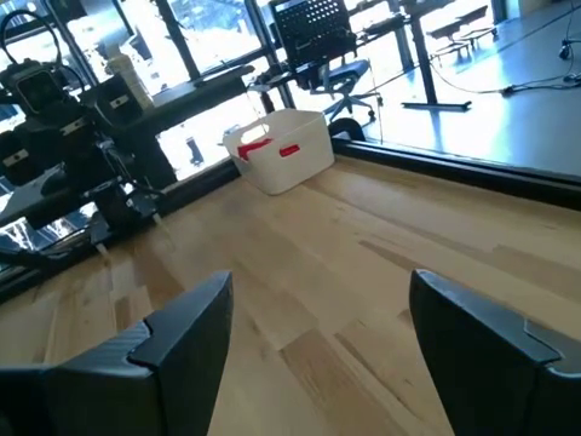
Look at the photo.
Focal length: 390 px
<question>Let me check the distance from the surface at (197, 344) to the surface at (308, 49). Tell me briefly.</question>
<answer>The distance is about 321.3 centimetres.</answer>
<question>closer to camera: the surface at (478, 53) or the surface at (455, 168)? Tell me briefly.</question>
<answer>The surface at (455, 168) is closer.</answer>
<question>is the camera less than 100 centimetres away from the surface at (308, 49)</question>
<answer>No</answer>
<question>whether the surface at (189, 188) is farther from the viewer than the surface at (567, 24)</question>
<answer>No</answer>
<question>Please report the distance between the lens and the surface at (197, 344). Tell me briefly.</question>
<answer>Roughly 7.7 centimetres.</answer>
